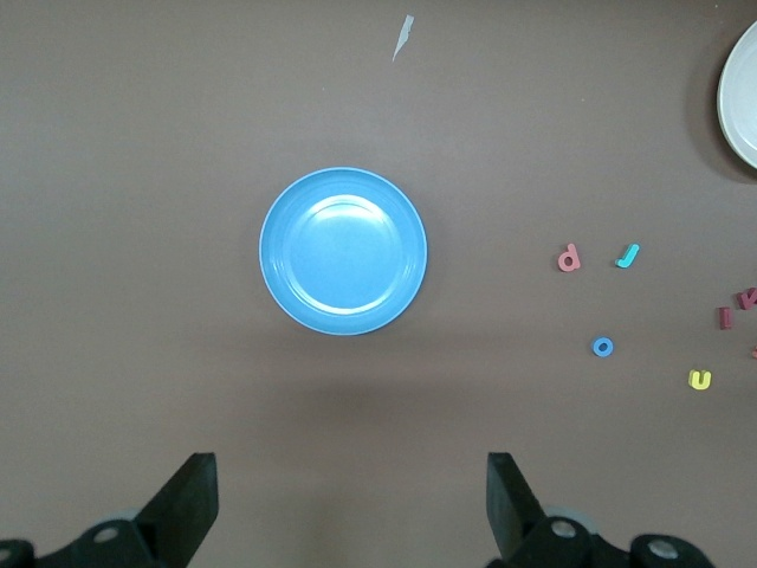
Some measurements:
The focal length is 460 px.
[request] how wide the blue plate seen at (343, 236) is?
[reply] About 196 millimetres
